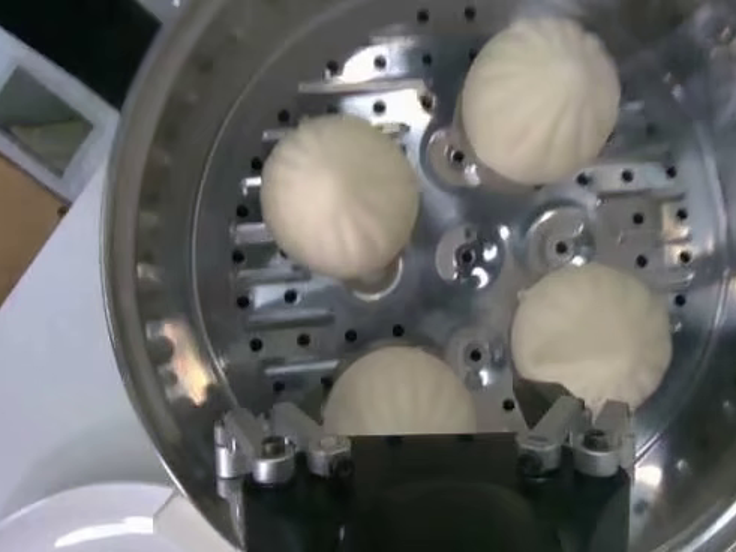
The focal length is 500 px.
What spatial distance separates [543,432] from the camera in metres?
0.146

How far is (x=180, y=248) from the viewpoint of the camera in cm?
24.0

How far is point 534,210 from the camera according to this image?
25.4 cm

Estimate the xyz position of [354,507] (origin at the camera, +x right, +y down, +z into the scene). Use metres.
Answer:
(-0.003, 0.058, 0.123)

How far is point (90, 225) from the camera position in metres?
0.414

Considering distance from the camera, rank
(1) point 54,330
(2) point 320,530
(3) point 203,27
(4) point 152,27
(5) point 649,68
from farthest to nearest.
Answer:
(4) point 152,27 > (1) point 54,330 > (5) point 649,68 > (3) point 203,27 > (2) point 320,530

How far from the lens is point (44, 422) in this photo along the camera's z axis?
0.416 m

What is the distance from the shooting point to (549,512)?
11.9 centimetres

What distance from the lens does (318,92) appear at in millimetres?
253

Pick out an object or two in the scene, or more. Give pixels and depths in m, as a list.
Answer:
- others [342, 195]: 0.219 m

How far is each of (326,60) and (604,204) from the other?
0.161 metres

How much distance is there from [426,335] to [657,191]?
14.4 cm

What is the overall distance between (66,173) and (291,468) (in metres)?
0.974

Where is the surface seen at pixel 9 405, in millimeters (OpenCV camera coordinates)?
(-287, 105, 417)

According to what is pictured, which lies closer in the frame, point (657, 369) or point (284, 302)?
point (657, 369)

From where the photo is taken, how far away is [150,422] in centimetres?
19.1

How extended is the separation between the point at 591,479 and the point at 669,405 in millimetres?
131

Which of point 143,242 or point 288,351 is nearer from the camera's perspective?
point 143,242
